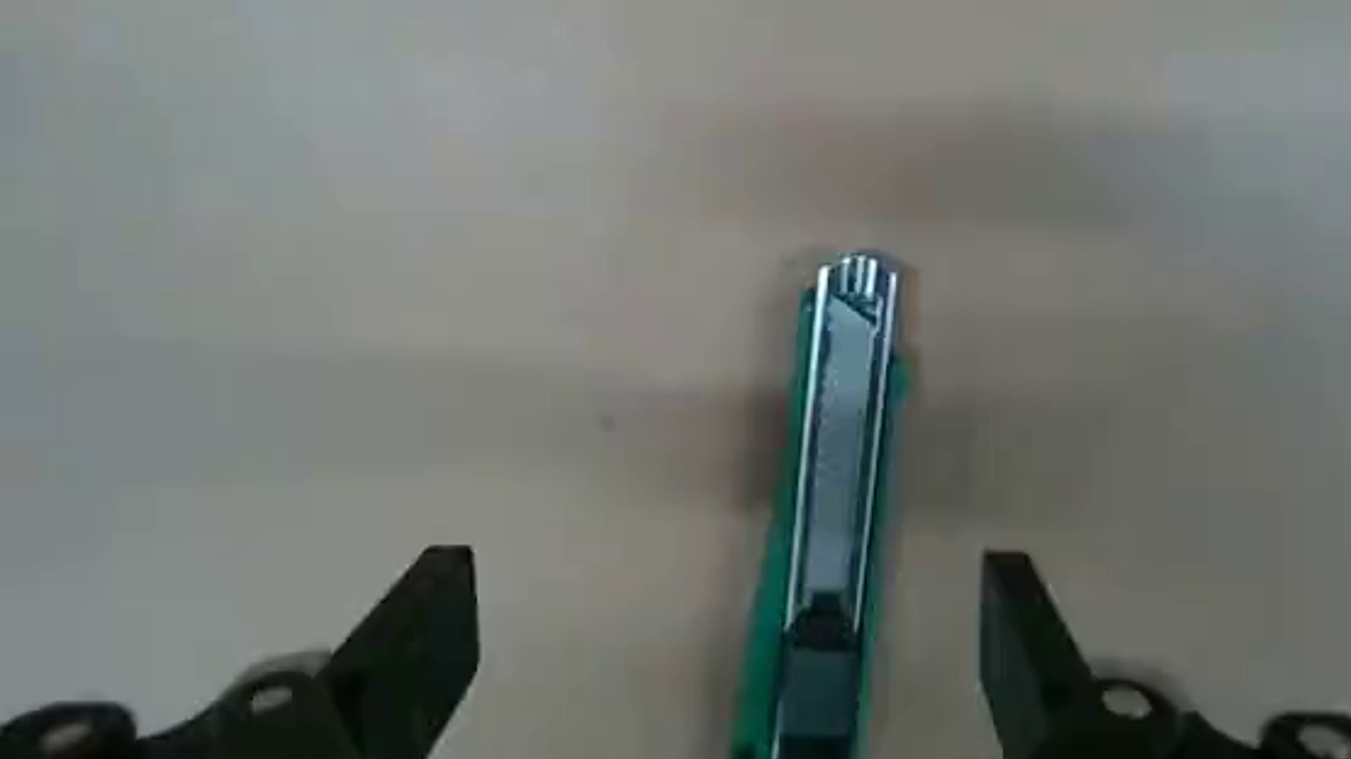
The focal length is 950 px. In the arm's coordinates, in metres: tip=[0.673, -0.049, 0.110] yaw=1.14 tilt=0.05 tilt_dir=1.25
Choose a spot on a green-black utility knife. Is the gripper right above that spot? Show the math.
Green-black utility knife: pixel (814, 616)
Going straight down, the gripper lands at: (740, 401)
Error right in the picture ≈ 0.019 m
Error up in the picture ≈ -0.055 m
Picture right, in the arm's axes = (cos(yaw), sin(yaw)) = (cos(1.14), sin(1.14)) = (0.418, 0.909)
Picture up, in the arm's axes = (-sin(yaw), cos(yaw)) = (-0.909, 0.418)
Move = error right * picture right + error up * picture up = 0.019 * (0.418, 0.909) + (-0.055) * (-0.909, 0.418) = (0.058, -0.006) m
Target = tip + move = (0.673, -0.049) + (0.058, -0.006) = (0.731, -0.055) m
Distance to move = sqrt(0.058^2 + (-0.006)^2) = 0.058 m
Lined up (within 0.02 m)? 0.058 >= 0.02, so no
